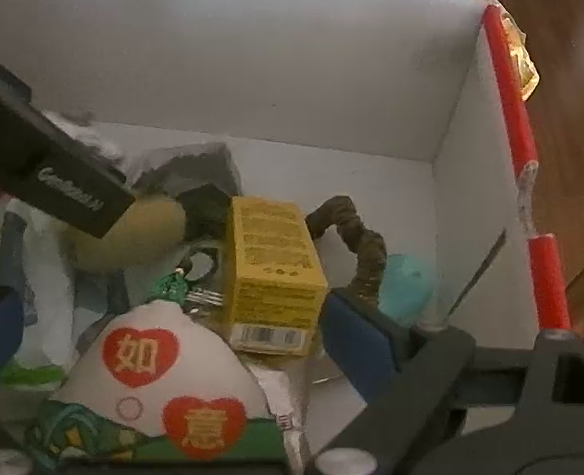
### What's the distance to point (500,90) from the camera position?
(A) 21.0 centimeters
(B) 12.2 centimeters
A

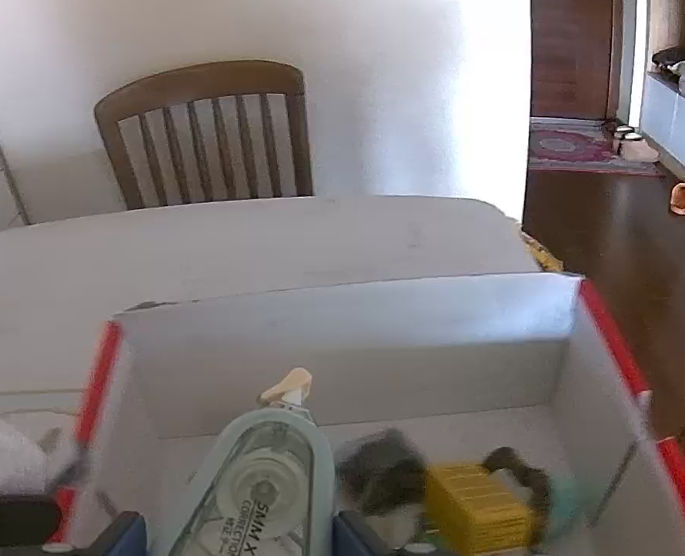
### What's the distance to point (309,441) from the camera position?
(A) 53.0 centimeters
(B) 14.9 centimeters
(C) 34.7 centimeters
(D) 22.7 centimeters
B

